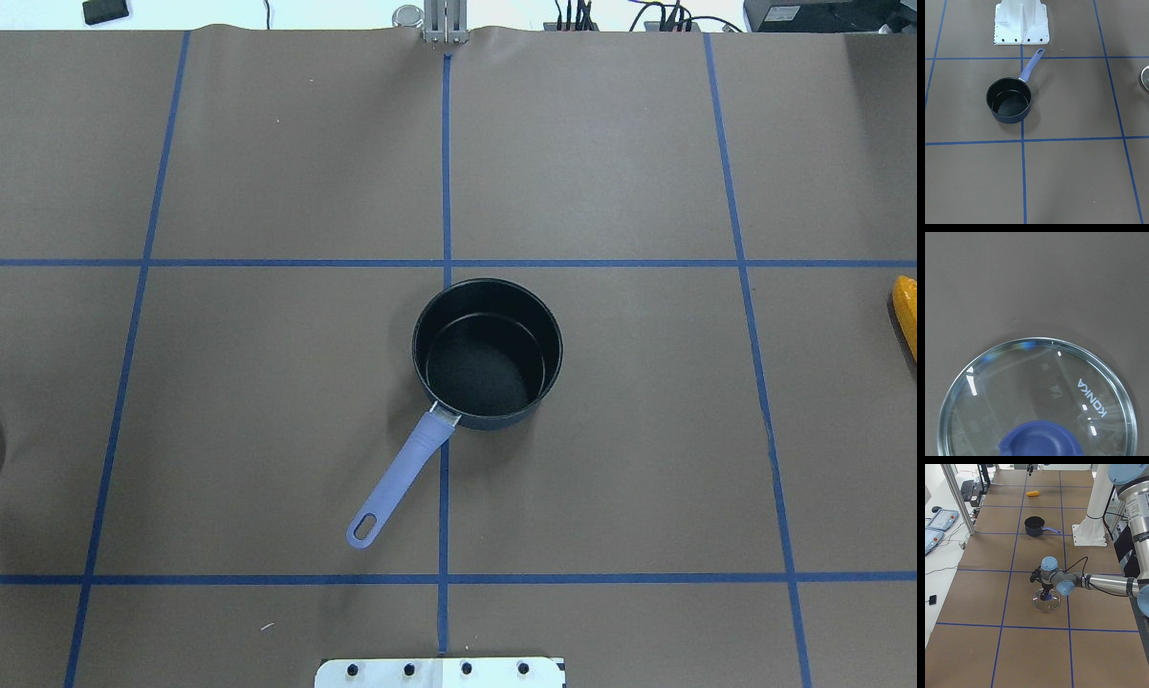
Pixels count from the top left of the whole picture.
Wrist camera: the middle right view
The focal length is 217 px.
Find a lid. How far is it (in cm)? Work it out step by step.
Position in the image: (1037, 391)
Edge pixels: (945, 396), (1129, 396)
Apparent size = 1129 - 945 = 184 px
Real size ~ 17.0 cm
Distance = focal length * real size / apparent size = 217 * 17.0 / 184 = 20.0 cm
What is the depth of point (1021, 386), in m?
0.202
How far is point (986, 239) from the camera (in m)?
0.199
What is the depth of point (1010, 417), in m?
0.201
